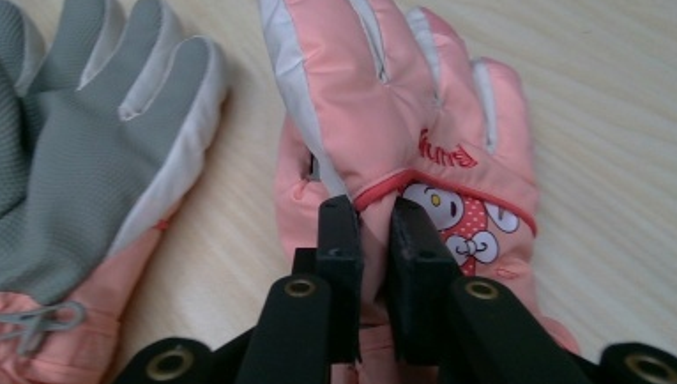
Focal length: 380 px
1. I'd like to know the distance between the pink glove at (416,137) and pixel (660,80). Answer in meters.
0.147
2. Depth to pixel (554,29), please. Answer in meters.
0.189
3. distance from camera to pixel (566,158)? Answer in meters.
0.165
